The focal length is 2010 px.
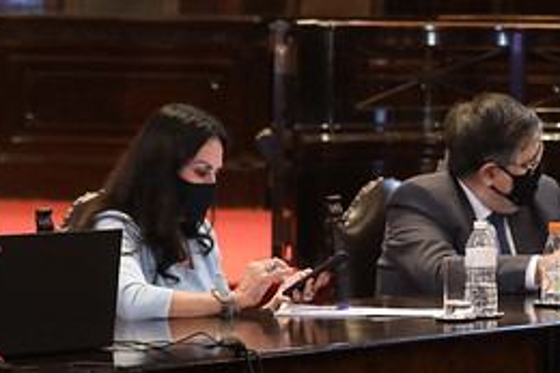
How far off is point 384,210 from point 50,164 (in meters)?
7.60

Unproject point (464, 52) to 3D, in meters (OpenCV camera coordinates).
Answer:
(0.84, -0.61, 9.14)

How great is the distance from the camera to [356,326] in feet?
13.8

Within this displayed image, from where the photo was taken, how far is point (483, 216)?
492 centimetres

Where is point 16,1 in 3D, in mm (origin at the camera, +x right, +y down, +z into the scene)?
(-1876, -1319, 14421)

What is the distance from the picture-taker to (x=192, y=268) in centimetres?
454

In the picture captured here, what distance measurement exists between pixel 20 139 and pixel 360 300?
8.18m

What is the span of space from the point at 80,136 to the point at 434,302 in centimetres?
809

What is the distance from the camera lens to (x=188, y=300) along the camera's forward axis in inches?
171

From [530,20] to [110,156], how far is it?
10.7 ft

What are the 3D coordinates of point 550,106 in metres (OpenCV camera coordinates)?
(1.17, -0.35, 8.65)

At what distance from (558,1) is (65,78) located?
372cm

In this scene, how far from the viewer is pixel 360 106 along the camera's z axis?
8793 millimetres

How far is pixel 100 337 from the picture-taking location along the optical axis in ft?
12.6

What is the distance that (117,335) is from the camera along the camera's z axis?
4.08 m

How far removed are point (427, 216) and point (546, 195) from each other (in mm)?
360

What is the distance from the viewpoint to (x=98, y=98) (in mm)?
12500

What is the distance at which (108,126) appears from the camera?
12.5 meters
